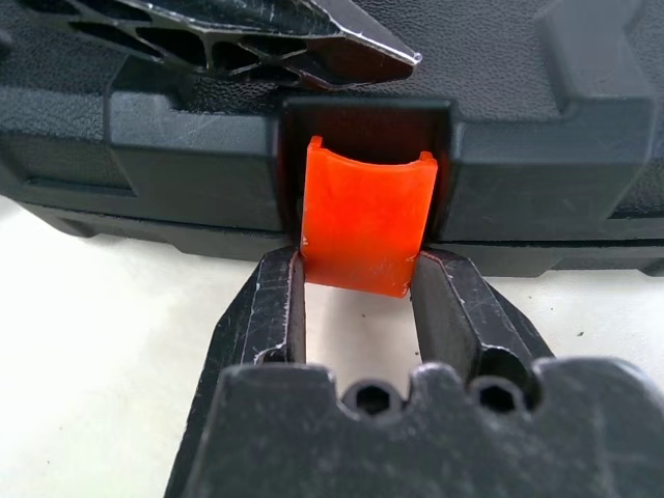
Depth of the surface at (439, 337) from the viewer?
about 0.078 m
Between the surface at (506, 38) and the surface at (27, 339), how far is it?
about 0.160 m
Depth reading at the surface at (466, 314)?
about 0.068 m
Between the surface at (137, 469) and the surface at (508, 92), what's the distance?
about 0.130 m
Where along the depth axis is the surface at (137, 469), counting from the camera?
about 0.109 m
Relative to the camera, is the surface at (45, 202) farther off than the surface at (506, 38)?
yes
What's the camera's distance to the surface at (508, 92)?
about 0.085 m
